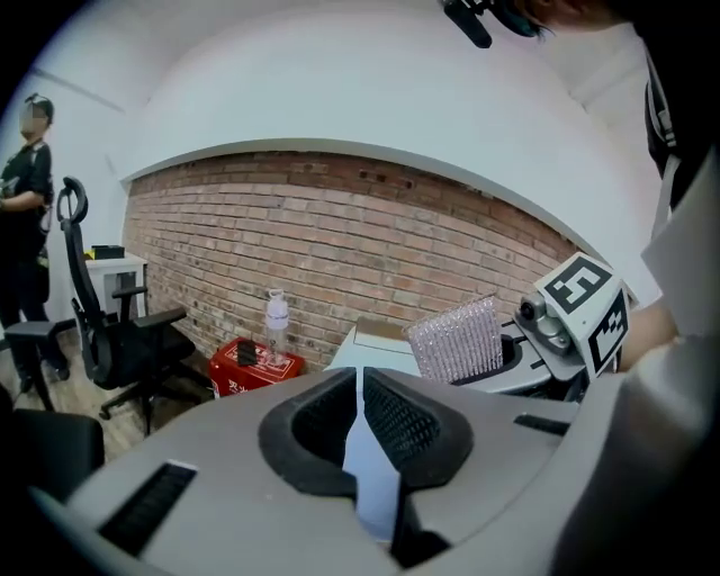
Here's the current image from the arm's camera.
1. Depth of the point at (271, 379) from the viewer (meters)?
The depth is 0.561 meters.
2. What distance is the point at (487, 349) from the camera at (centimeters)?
Approximately 12.9 centimeters.
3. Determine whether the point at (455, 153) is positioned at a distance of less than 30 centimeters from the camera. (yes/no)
No
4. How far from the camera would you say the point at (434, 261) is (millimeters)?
Roughly 681 millimeters.
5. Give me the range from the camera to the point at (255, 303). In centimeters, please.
Close to 74.1 centimeters.
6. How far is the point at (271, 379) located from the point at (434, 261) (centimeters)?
They're about 81.2 centimeters apart.
